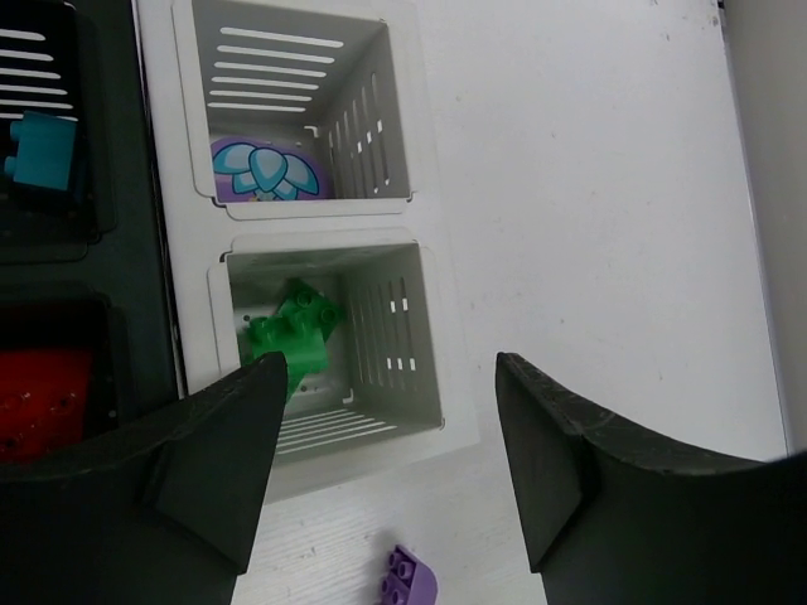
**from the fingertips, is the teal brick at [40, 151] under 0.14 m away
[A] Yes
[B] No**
B

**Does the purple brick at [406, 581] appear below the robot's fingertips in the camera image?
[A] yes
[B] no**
A

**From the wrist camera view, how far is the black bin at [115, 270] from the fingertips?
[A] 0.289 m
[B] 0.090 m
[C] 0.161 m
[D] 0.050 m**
B

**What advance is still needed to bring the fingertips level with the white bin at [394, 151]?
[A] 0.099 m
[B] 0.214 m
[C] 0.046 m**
A

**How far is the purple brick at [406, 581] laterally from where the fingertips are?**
0.005 m right

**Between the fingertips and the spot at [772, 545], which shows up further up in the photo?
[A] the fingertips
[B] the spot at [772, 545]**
A

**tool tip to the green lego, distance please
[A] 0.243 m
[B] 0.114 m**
B

